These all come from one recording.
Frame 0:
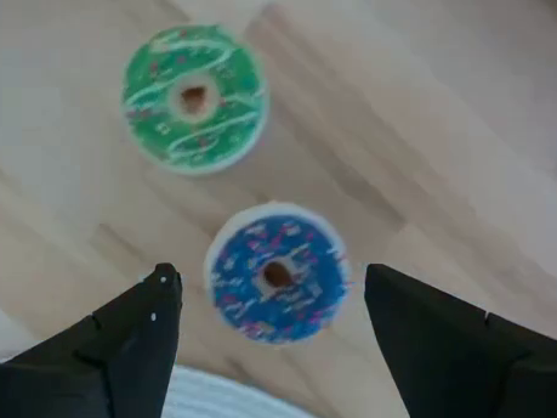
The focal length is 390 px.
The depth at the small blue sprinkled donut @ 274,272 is 13.2 centimetres.
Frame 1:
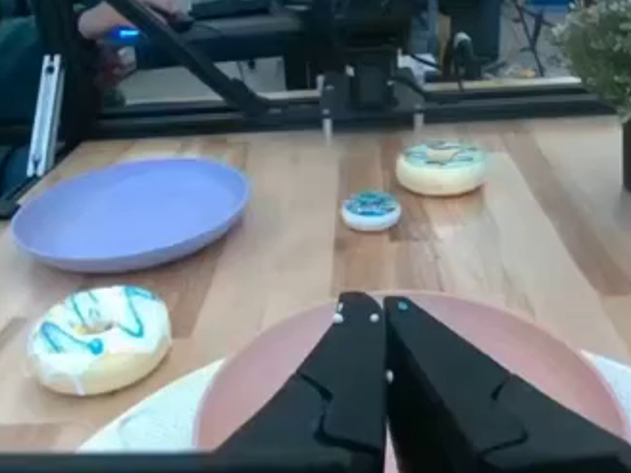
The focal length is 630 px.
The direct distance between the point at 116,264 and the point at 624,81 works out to 40.5 centimetres.
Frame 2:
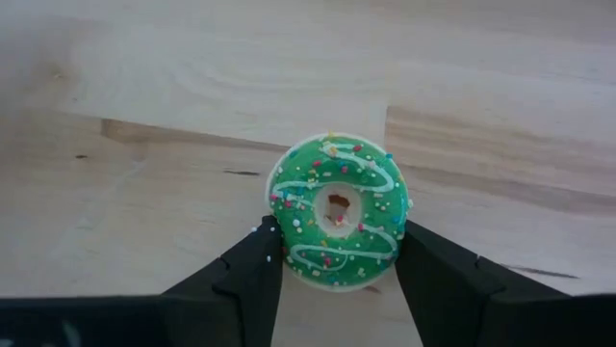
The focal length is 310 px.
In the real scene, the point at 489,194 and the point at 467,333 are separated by 6.3 centimetres, point to point.
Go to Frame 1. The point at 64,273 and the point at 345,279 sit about 21.8 centimetres from each other.
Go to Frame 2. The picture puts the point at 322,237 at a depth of 9.3 centimetres.
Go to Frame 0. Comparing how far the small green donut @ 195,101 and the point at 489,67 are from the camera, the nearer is the small green donut @ 195,101.
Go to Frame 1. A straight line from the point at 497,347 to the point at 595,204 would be 24.4 centimetres long.
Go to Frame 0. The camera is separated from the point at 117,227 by 14.4 centimetres.
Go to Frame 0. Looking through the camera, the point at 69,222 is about 14.3 centimetres away.
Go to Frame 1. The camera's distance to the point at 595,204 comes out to 52.7 centimetres.
